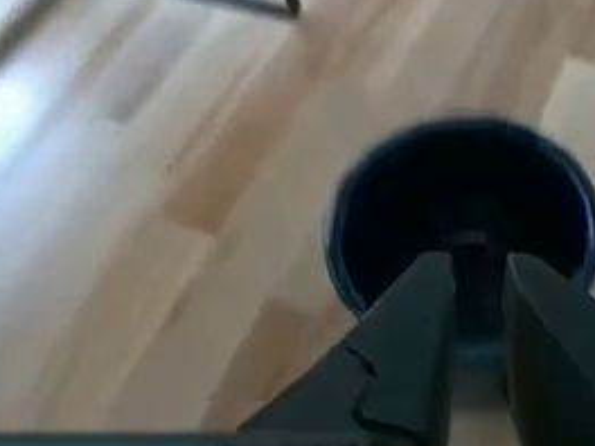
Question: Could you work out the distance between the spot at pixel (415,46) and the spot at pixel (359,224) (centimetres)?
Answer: 18.4 centimeters

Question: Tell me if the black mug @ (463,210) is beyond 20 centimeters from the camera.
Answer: Yes

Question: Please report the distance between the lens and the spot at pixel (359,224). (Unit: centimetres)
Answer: 29.5 centimeters

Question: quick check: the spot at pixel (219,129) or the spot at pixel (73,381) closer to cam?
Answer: The spot at pixel (73,381)

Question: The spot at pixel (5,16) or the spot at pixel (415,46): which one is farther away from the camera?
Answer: The spot at pixel (415,46)

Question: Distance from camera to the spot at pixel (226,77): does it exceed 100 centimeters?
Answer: No

